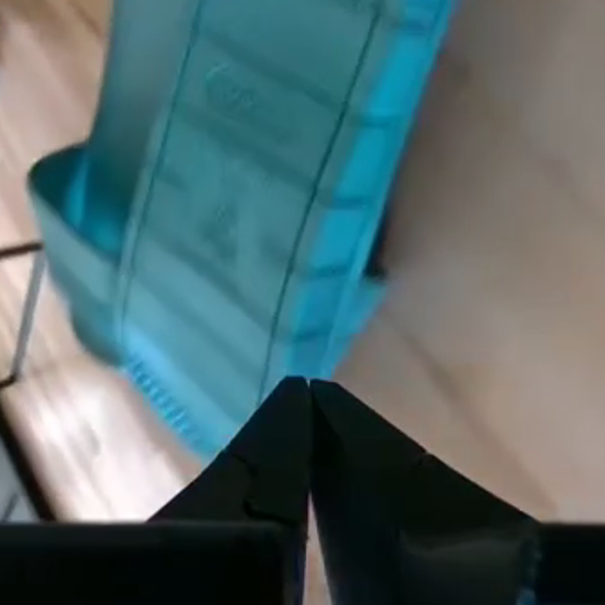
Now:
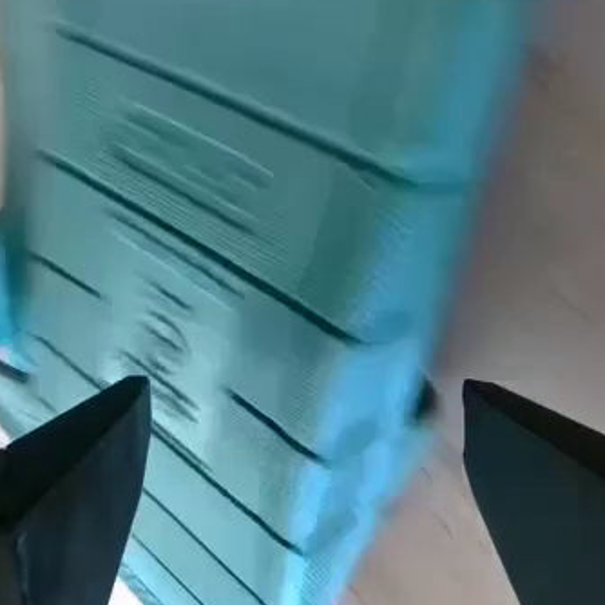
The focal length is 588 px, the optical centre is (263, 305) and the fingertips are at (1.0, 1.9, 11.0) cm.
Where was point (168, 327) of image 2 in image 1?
[227, 205]
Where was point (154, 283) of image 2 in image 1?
[223, 179]
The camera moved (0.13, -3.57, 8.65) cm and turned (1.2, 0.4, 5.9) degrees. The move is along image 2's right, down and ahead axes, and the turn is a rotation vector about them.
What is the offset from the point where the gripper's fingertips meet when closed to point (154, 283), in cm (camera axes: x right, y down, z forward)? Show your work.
Match in image 1: (223, 179)
Lens distortion: small
Corrected for the turn = (223, 179) rotated by (-1.2, -0.4, -5.9) degrees = (207, 197)
Parallax in y = 197 - 283 = -86 px
Pixels from centre = 197 - 305 = -108 px
Depth = (focal length · move down - pixels from centre · move ahead) / parallax = (588 · (-3.57) - (-108) · 8.65) / (-86) = (-2099.16 - (-934.2)) / (-86) = -1164.96 / (-86) = 13.5 cm
Right of the camera = (x - centre x) · depth / focal length = (154 - 263) · 13.5 / 588 = -2.5 cm
Down from the camera = (y - centre y) · depth / focal length = (283 - 305) · 13.5 / 588 = -0.5 cm
Offset = (right, down, depth) - fingertips = (-2.5, -0.5, 13.5) - (1.0, 1.9, 11.0) = (-3.5, -2.4, 2.5) cm
Would closing now pinch that exact spot? no
